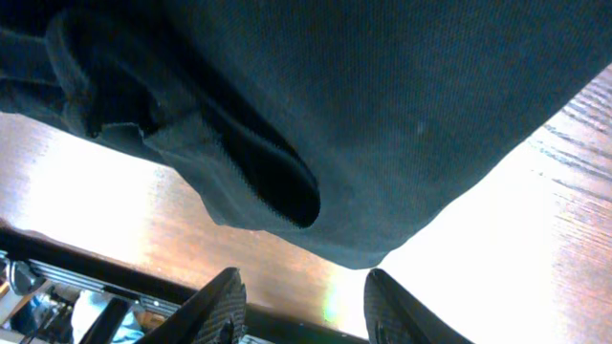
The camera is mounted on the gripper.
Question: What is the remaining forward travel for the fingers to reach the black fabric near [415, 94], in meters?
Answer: About 0.014 m

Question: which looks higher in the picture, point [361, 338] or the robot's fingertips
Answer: The robot's fingertips

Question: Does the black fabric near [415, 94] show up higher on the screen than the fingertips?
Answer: Yes

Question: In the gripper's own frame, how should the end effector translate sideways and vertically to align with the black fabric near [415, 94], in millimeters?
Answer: 31 mm to the right, 55 mm up

